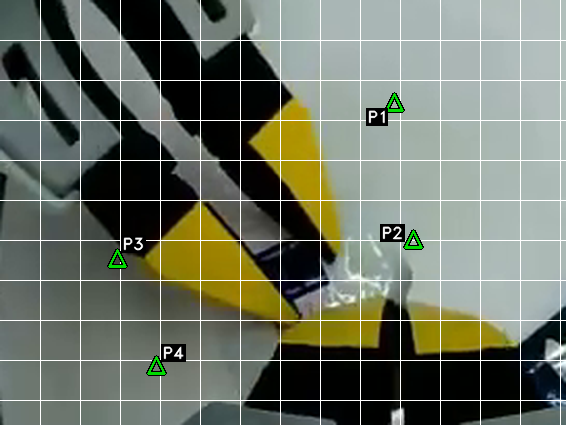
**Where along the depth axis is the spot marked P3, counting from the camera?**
16.3 cm

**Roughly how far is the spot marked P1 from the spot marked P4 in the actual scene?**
14.3 cm

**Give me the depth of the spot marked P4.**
13.6 cm

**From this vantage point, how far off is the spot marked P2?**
14.4 cm

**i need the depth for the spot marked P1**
18.2 cm

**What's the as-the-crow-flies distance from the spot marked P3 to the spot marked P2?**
11.0 cm

